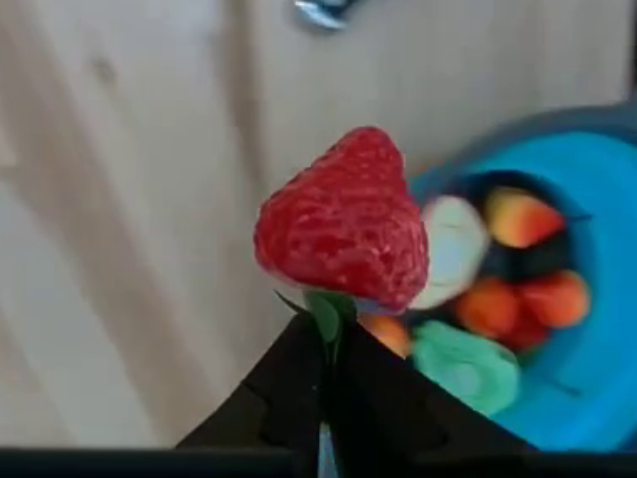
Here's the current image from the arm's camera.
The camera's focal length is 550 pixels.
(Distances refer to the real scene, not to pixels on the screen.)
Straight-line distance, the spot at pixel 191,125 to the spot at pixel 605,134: 191 mm.
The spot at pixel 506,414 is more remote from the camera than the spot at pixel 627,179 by 54 mm.
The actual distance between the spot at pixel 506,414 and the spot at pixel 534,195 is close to 121 mm.
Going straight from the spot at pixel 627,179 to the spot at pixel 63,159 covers 269 mm.
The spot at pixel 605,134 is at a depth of 221 mm.
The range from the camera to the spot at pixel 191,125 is 287 mm.
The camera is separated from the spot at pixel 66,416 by 310 mm.
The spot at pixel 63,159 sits 272 mm from the camera.
